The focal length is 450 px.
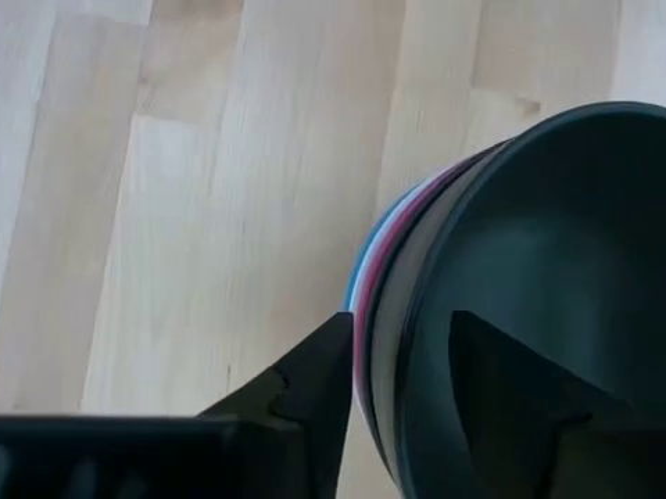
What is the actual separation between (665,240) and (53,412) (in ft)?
0.98

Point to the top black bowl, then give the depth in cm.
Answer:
[608, 264], 16.2 cm

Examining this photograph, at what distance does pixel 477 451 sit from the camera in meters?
0.08

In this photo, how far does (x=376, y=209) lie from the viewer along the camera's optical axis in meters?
0.27

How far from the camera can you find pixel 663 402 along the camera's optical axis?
6.05 inches

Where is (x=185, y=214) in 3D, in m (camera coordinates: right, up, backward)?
(-0.082, 0.020, -0.257)

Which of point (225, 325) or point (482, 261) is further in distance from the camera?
point (225, 325)

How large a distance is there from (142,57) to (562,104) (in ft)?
0.84

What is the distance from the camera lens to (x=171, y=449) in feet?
0.12

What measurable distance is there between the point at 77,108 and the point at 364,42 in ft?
0.55

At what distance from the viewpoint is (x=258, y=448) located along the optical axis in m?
0.04

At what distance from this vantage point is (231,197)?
0.26 m

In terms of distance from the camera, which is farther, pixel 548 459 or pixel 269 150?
pixel 269 150

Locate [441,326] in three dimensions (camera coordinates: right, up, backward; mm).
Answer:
(38, -27, -155)

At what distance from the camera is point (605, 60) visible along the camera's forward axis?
282mm

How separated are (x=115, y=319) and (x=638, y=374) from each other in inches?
9.90

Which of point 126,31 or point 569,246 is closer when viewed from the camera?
point 569,246

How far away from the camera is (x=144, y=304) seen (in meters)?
0.25
